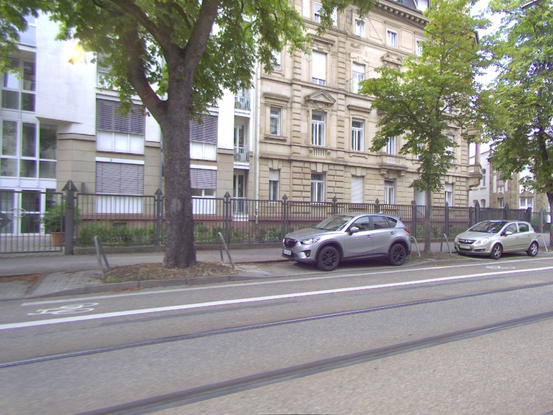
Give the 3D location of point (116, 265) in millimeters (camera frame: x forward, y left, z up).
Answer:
(9589, 4327, -1511)

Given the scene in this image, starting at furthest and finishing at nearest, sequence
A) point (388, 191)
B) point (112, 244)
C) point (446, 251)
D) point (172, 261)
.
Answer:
point (388, 191) > point (446, 251) > point (112, 244) > point (172, 261)

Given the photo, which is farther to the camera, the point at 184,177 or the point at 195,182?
the point at 195,182

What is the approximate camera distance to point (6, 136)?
17321 mm

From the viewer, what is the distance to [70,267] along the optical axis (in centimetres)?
930

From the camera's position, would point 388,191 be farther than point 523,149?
Yes

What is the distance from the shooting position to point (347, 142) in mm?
23234

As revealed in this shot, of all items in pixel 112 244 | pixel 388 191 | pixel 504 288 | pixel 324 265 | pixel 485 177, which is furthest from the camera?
pixel 485 177

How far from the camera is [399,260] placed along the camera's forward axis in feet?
35.9

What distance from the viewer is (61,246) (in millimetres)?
11402

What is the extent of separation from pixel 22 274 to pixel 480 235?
14.8 meters

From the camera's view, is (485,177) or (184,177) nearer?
(184,177)

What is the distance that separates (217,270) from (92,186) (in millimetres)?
11475

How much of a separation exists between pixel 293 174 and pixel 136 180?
8.89m

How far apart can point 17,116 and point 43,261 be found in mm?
9880

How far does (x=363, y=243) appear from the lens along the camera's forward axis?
1024 centimetres

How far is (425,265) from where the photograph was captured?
34.6ft

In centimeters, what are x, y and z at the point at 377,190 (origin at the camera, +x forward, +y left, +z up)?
(2428, -734, 117)

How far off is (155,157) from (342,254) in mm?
12274

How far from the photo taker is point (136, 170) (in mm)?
17921

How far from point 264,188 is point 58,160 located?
1037 cm

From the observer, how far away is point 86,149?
17030 mm

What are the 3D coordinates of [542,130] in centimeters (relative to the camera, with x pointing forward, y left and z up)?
(1696, -1395, 390)
